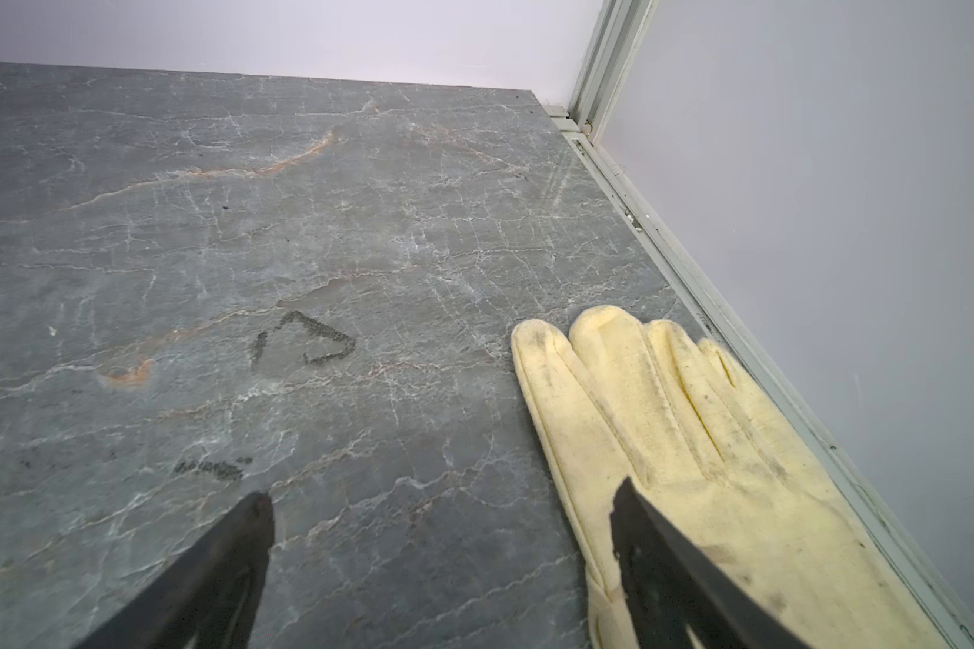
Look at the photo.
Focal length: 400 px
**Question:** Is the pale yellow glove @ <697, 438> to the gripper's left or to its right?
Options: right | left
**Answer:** right

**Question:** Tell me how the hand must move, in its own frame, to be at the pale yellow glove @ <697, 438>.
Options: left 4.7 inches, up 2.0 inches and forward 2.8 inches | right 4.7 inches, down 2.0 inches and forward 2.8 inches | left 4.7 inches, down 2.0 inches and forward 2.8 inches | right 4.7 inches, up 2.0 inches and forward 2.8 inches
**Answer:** right 4.7 inches, down 2.0 inches and forward 2.8 inches

